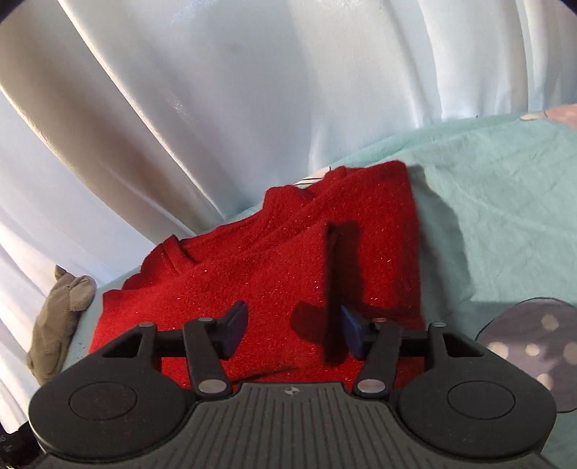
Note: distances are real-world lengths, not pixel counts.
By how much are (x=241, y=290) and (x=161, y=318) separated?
0.10 meters

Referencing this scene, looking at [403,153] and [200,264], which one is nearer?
[403,153]

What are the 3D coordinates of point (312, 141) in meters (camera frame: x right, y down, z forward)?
(0.026, -0.131, 0.329)

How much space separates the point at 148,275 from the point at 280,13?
0.38 m

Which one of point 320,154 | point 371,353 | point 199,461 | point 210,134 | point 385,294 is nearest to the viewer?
point 199,461

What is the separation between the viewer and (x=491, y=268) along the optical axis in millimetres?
153

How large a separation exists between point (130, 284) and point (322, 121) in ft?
1.20

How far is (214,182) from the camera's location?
14.00 inches

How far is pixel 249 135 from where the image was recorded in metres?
0.31

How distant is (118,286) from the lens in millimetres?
440

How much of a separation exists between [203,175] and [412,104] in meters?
0.29

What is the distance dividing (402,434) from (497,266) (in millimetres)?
168

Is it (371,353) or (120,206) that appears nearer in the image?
(371,353)

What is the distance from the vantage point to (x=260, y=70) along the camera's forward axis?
250 mm

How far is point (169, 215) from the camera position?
0.40m

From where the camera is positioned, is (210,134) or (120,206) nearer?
(210,134)

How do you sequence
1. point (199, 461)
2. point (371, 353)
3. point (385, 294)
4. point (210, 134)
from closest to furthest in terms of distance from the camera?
point (199, 461) → point (371, 353) → point (385, 294) → point (210, 134)

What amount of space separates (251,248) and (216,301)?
6.3 cm

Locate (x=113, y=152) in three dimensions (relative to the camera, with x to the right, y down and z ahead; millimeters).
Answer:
(-249, -126, 298)

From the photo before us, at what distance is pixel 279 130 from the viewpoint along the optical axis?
313mm

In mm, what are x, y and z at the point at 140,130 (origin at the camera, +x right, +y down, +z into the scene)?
(-200, -148, 290)

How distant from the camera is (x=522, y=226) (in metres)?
0.15

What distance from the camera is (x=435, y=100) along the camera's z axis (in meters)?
0.27
